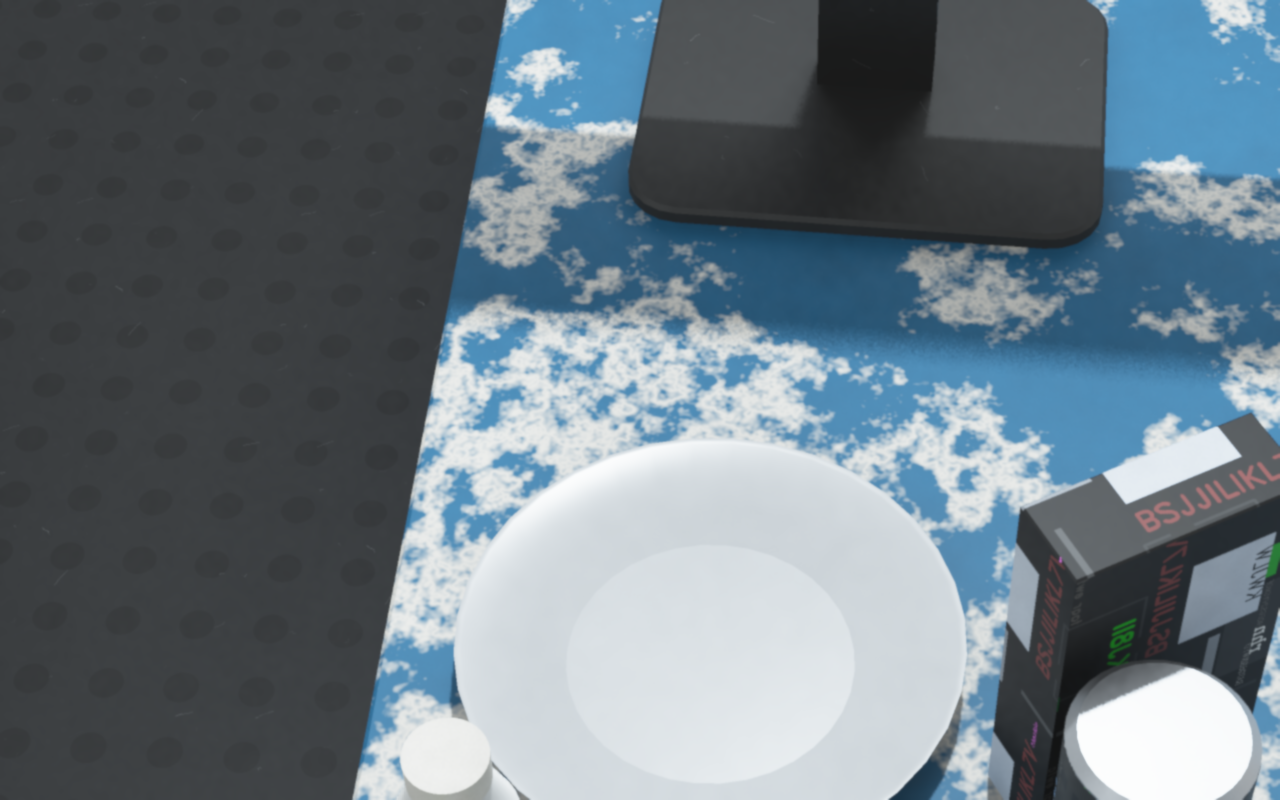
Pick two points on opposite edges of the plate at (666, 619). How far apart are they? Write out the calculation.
Actual size ≈ 20.2 cm
Edge pixels: (457, 619), (964, 619)
Size in pixels = 964 - 457 = 507 px
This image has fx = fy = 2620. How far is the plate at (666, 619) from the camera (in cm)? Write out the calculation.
Distance from the camera = focal length * actual size / size in pixels = 2620 * 20.2 / 507 = 104.4 cm
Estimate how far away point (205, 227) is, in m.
2.116
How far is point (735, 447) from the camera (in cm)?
109.9
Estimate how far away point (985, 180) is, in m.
1.210
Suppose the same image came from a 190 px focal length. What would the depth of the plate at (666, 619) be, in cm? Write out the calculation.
Distance from the camera = focal length * actual size / size in pixels = 190 * 20.2 / 507 = 7.6 cm
